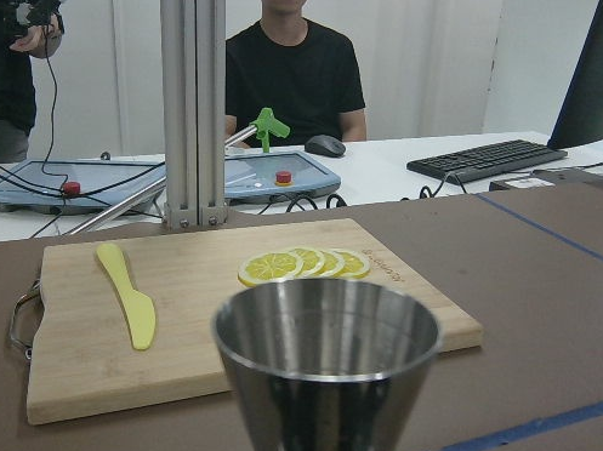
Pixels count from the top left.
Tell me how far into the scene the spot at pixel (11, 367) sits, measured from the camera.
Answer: Approximately 39.1 cm
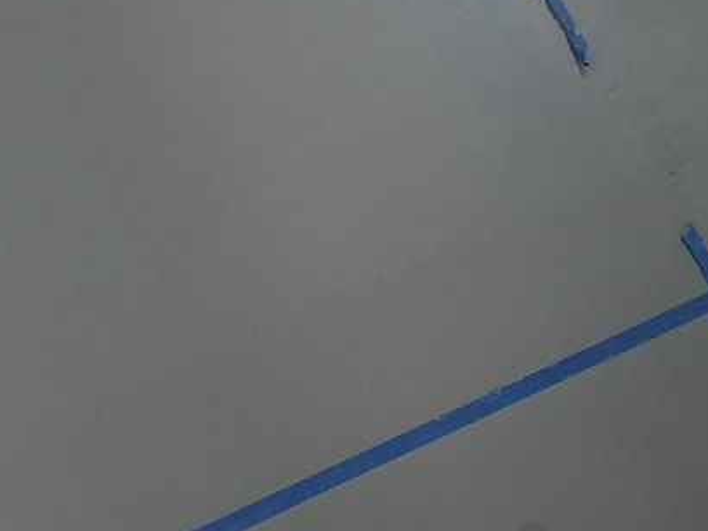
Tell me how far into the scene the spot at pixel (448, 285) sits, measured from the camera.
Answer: Approximately 43.1 cm
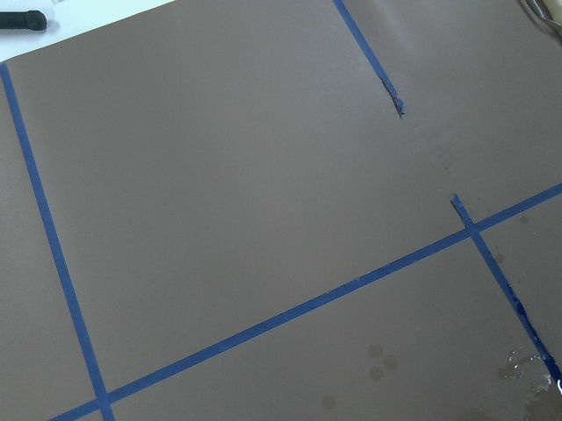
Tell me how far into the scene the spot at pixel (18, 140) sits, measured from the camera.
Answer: Approximately 45.3 cm
